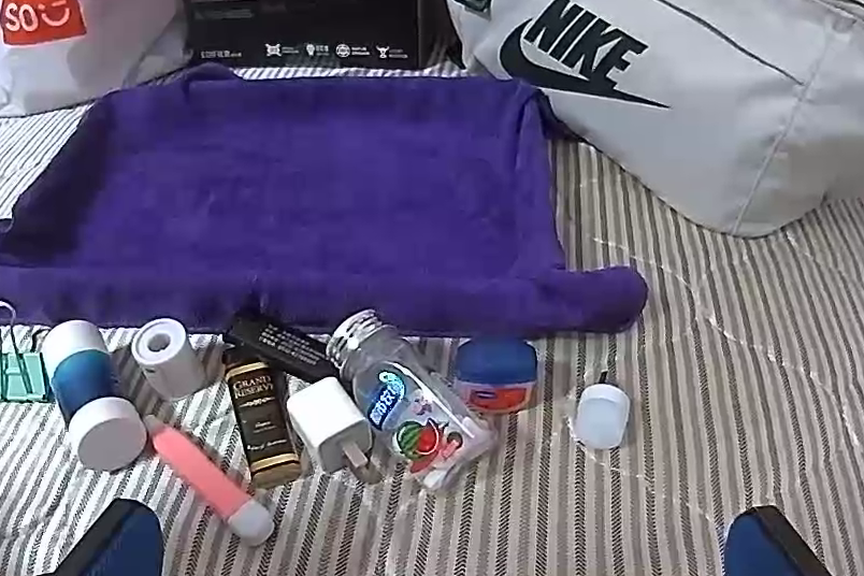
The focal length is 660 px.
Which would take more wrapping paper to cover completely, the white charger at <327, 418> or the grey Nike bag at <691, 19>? the grey Nike bag
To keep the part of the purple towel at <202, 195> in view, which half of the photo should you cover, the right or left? right
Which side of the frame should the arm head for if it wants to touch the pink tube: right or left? left
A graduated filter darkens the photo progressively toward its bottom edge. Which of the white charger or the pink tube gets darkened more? the pink tube
